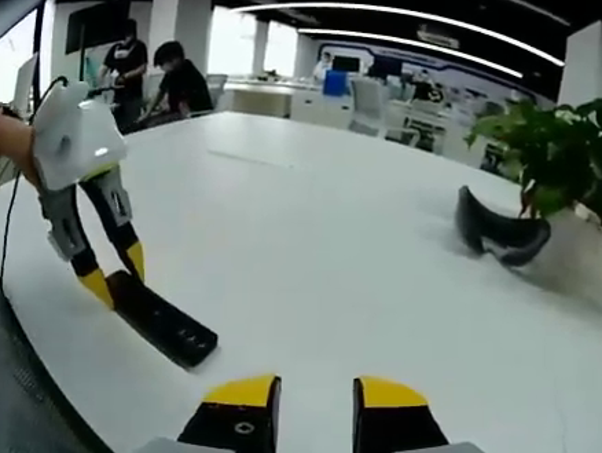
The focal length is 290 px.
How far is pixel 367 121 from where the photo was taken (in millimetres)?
2141

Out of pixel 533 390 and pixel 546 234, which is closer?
pixel 533 390

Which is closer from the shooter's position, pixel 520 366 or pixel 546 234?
pixel 520 366

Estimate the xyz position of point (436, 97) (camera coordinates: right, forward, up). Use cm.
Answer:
(227.2, 419.1, 222.3)

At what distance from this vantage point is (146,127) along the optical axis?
2.040m

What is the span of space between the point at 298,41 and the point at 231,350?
243.71 inches

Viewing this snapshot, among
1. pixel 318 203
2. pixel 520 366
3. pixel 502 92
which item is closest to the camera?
pixel 520 366

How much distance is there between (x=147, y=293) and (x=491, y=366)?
35.1 centimetres

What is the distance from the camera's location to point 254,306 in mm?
276

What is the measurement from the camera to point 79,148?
0.505 feet

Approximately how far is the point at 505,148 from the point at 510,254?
204mm

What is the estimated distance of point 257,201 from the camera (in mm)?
475

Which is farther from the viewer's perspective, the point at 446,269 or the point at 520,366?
the point at 446,269

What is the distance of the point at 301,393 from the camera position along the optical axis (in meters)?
0.198

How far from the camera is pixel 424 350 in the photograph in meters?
0.240

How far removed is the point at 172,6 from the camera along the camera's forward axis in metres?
2.656

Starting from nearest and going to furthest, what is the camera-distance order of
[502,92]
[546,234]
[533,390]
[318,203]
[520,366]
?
[533,390] < [520,366] < [546,234] < [318,203] < [502,92]

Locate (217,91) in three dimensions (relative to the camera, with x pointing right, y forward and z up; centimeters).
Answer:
(-72.5, 224.6, 116.8)

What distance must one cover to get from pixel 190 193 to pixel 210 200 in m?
0.051

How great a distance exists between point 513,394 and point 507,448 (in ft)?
0.201

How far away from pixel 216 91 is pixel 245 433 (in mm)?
2600

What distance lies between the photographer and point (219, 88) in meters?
2.236

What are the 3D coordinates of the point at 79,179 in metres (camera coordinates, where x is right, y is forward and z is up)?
(-0.164, 0.166, 0.036)
